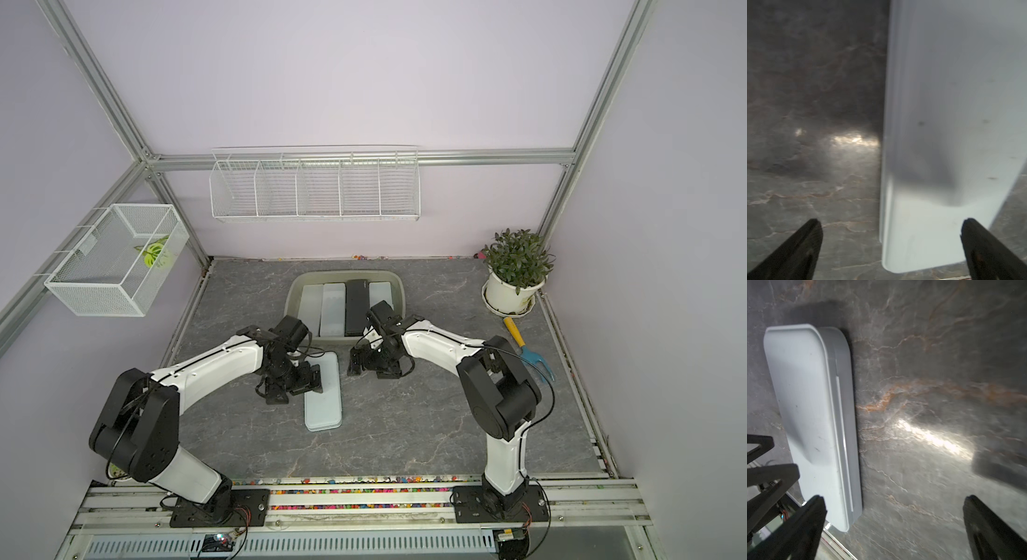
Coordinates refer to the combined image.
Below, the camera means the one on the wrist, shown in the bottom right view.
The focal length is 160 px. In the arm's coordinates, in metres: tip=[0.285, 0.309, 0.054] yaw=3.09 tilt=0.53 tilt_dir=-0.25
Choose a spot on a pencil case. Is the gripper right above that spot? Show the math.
Pencil case: pixel (813, 401)
Where the gripper would land: (918, 466)
Gap right in the picture ≈ -0.082 m
Gap up in the picture ≈ 0.047 m
Picture right, in the arm's axes = (cos(yaw), sin(yaw)) = (cos(3.09), sin(3.09)) = (-0.999, 0.052)
Picture up, in the arm's axes = (-sin(yaw), cos(yaw)) = (-0.052, -0.999)
Move = gap right × picture right + gap up × picture up = -0.082 × (-0.999, 0.052) + 0.047 × (-0.052, -0.999) = (0.079, -0.051) m
Goal = tip + move = (0.285, 0.309) + (0.079, -0.051) = (0.364, 0.258) m
Distance to move = √(0.079² + (-0.051)²) = 0.094 m
Lined up (within 0.02 m)? 0.094 ≥ 0.02, so no
